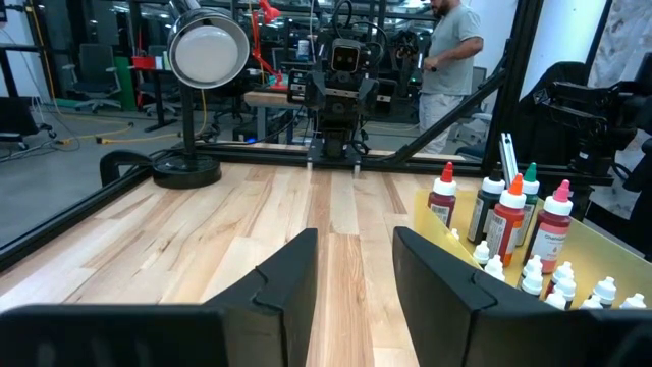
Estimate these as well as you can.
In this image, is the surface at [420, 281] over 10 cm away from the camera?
No
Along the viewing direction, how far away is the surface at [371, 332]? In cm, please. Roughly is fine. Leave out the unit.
31
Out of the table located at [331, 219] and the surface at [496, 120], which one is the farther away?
surface at [496, 120]
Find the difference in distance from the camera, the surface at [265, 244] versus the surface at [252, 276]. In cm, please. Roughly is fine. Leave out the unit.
37
